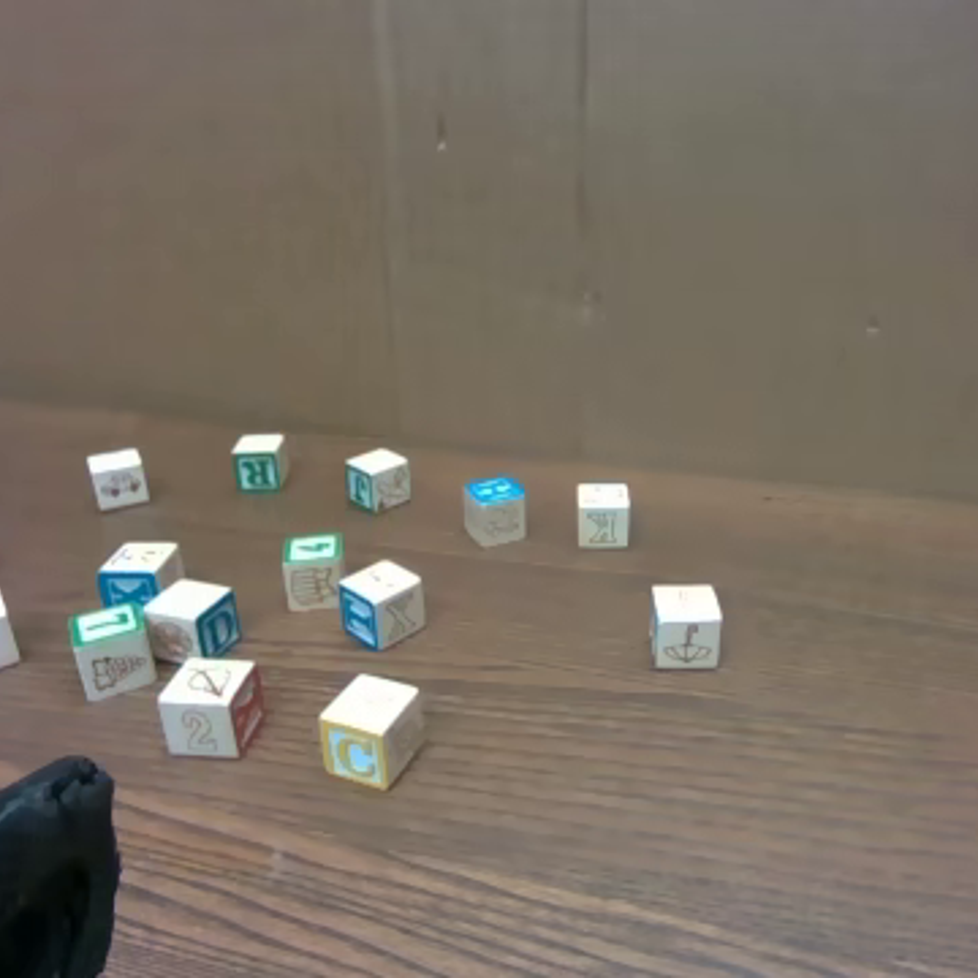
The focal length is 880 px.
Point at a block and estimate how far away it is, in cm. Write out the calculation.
Location: (370, 721)
Edges: (321, 719), (421, 744)
Size in the image = √((421 - 321)² + (744 - 719)²) = 103 px
Real size ≈ 4.2 cm
Depth = focal length · real size / size in the image = 880 · 4.2 / 103 = 35.9 cm
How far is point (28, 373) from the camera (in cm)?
79.7
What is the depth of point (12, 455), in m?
0.657
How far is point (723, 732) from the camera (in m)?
0.379
